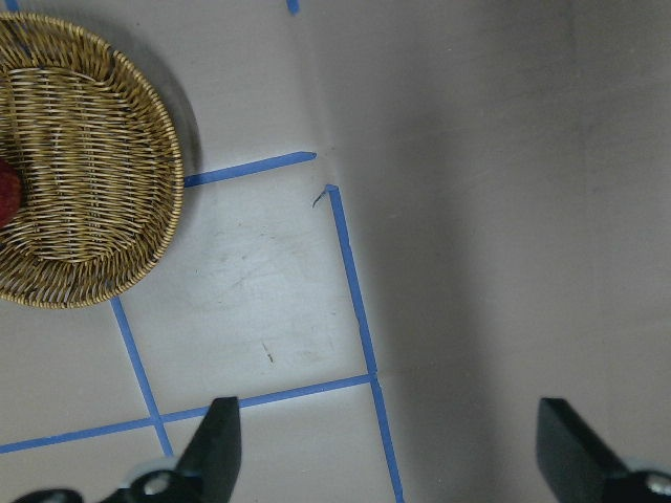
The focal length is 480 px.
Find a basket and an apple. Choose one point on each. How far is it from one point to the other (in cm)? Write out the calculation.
Basket: pixel (89, 136), depth ≈ 43.2 cm
Apple: pixel (11, 183), depth ≈ 40.9 cm
Gap across the image ≈ 7.2 cm
Depth gap = 43.2 − 40.9 = 2.3 cm
Distance = √(gap across the image² + depth gap²) = √(7.2² + 2.3²) = 7.6 cm
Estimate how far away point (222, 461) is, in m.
0.13
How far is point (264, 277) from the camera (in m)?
0.47
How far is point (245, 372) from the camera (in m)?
0.49
